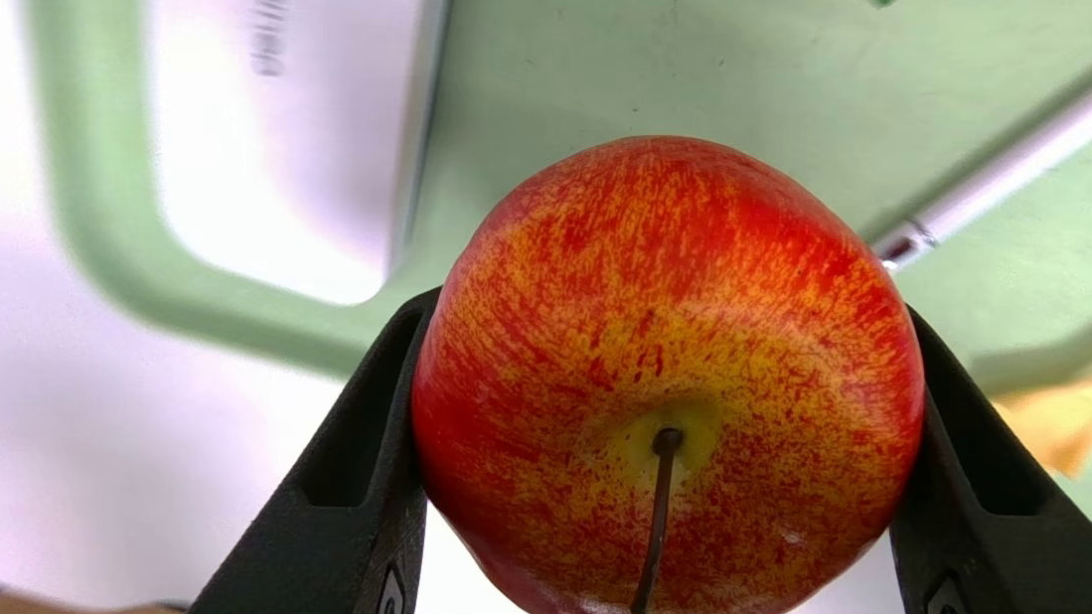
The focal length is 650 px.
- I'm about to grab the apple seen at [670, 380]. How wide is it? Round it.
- I'd say 0.07 m.
